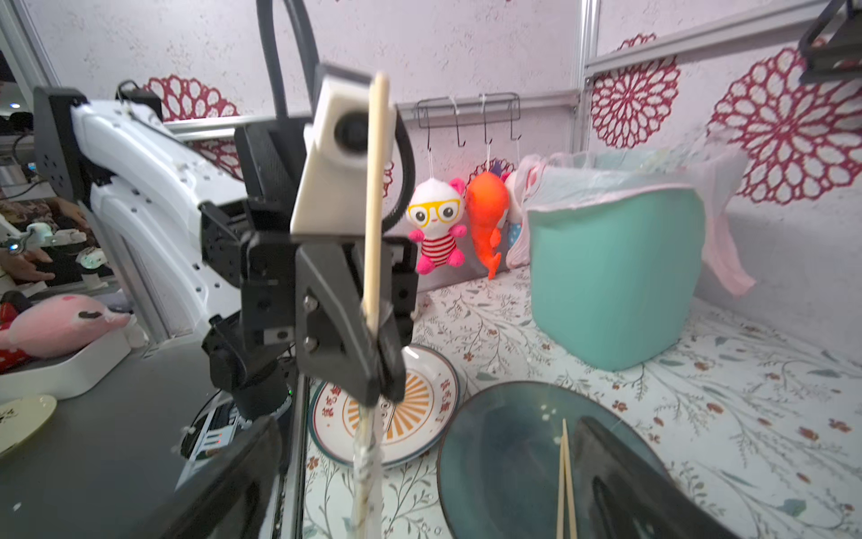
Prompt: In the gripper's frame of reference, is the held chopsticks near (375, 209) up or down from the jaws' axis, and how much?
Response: 2.0 in up

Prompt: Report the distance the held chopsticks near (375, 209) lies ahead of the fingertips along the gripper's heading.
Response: 2.2 in

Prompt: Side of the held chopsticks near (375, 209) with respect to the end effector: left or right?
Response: left

